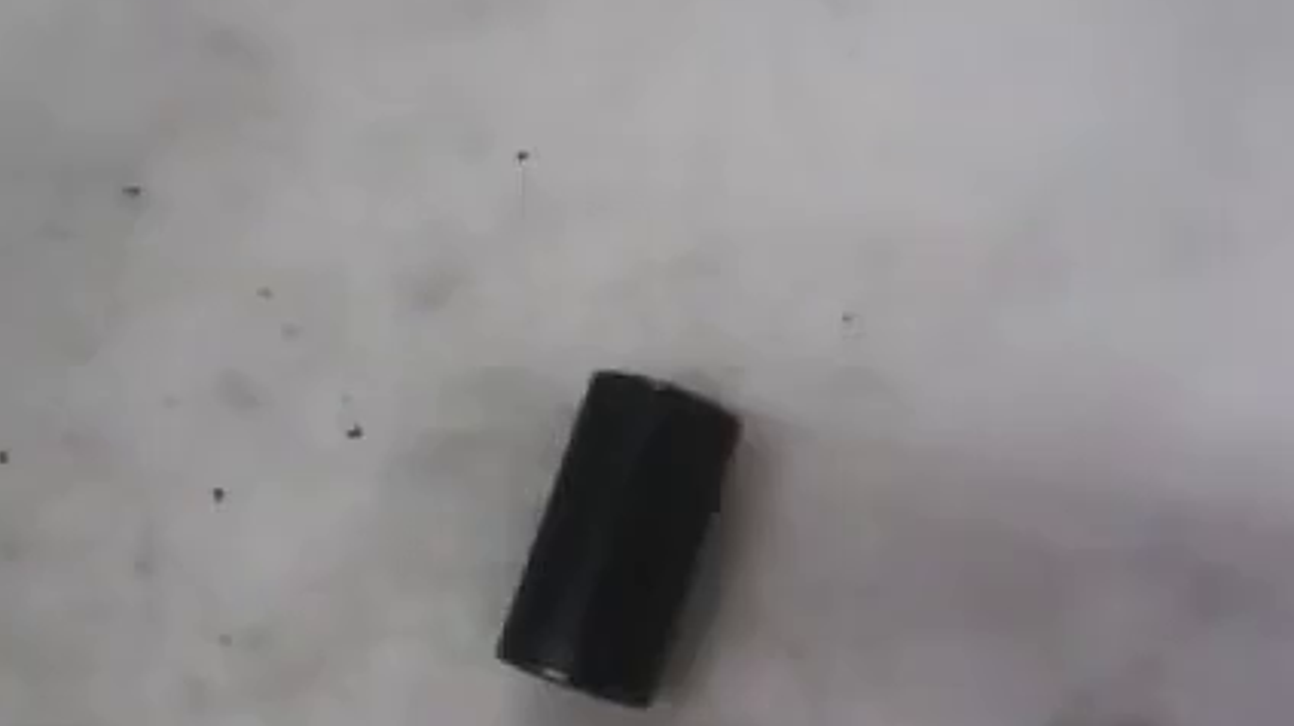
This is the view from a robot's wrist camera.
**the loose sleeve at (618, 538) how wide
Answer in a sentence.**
The estimated width of the loose sleeve at (618, 538) is 0.02m.

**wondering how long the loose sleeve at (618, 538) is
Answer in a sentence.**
A ruler laid along the loose sleeve at (618, 538) would read about 0.03m.

